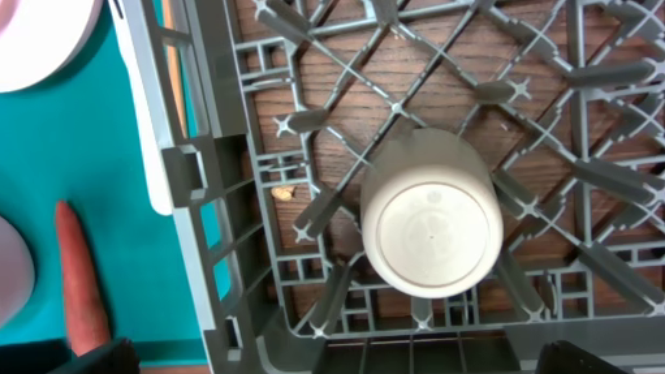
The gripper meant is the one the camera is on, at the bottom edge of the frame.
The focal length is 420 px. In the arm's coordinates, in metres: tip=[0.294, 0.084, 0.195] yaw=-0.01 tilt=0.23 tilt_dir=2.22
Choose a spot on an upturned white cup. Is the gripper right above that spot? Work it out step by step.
Upturned white cup: at (431, 228)
Where the gripper would land: (367, 242)
Gap right in the image ≈ 0.025 m
Gap up in the image ≈ 0.007 m
Image right, in the arm's axes = (cos(yaw), sin(yaw)) = (cos(-0.01), sin(-0.01)) = (1.000, -0.010)
Image up, in the arm's axes = (-sin(yaw), cos(yaw)) = (0.010, 1.000)
Move = gap right · image right + gap up · image up = 0.025 · (1.000, -0.010) + 0.007 · (0.010, 1.000) = (0.025, 0.007) m
New position = tip + move = (0.294, 0.084) + (0.025, 0.007) = (0.319, 0.091) m
Length of the move = √(0.025² + 0.007²) = 0.026 m
Lined up (within 0.02 m)? 0.026 ≥ 0.02, so no
